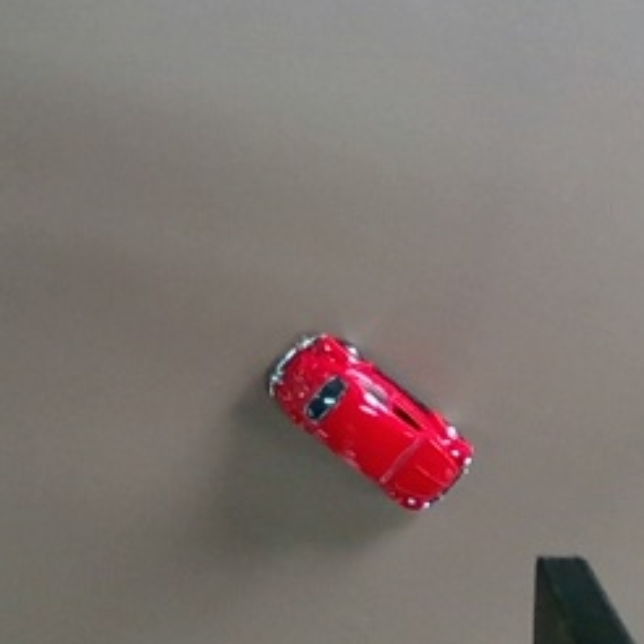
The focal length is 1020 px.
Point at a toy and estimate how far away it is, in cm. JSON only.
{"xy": [370, 422], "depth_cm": 49.1}
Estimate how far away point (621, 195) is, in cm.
50.9
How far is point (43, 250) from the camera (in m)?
0.492
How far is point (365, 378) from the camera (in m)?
0.498
